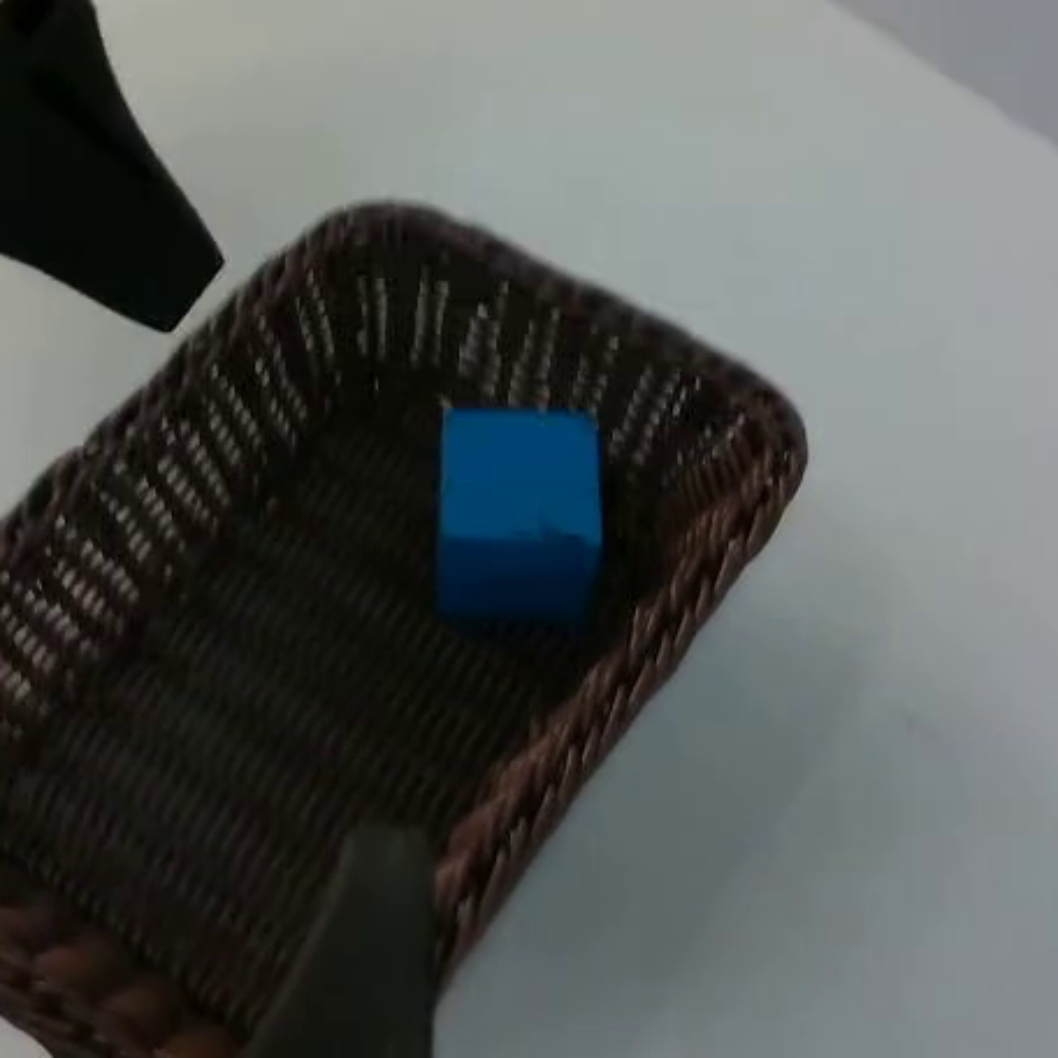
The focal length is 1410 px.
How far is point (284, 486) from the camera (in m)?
0.516
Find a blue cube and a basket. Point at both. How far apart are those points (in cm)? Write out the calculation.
Blue cube: at (520, 472), depth ≈ 44.5 cm
Basket: at (98, 769), depth ≈ 45.9 cm
Offset across the image ≈ 16.6 cm
Depth offset = 45.9 - 44.5 = 1.4 cm
Distance = sqrt(offset across the image^2 + depth offset^2) = sqrt(16.6^2 + 1.4^2) = 16.7 cm
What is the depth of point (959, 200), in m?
0.598
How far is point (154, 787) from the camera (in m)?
0.454
